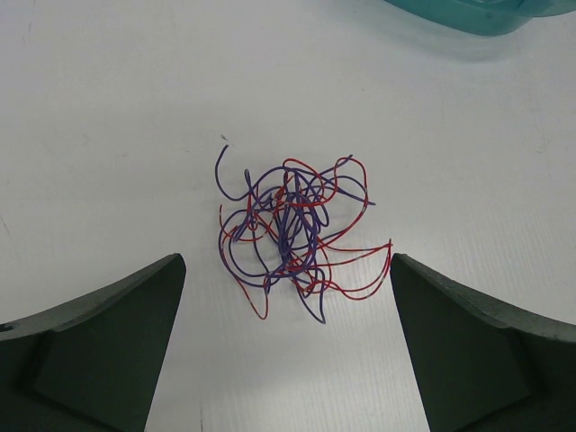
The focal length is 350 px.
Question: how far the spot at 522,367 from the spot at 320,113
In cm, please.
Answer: 28.0 cm

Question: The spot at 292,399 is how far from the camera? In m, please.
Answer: 0.270 m

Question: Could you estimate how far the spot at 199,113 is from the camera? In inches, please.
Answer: 12.0 in

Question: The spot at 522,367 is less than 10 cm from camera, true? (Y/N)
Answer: Y

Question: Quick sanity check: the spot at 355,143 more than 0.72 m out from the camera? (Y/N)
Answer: N

